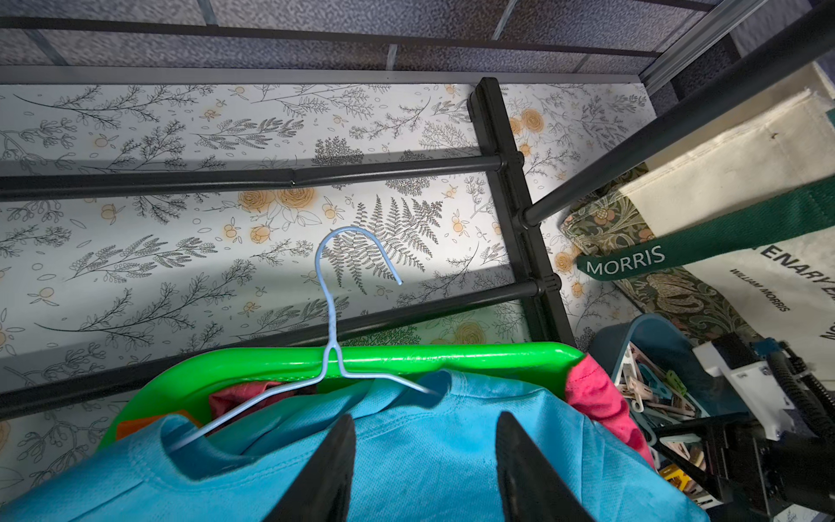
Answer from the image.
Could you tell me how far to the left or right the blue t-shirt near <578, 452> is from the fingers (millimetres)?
right: 116 millimeters

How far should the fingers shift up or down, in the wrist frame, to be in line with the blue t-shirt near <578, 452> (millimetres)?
down: 130 millimeters

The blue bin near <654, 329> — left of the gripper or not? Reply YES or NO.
NO

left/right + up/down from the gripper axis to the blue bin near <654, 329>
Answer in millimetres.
right: 288 millimeters and down: 149 millimeters

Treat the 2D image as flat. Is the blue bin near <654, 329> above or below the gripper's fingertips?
above

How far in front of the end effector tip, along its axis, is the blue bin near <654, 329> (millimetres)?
224 millimeters

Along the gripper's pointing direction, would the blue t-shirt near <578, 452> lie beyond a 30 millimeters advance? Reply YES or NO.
YES

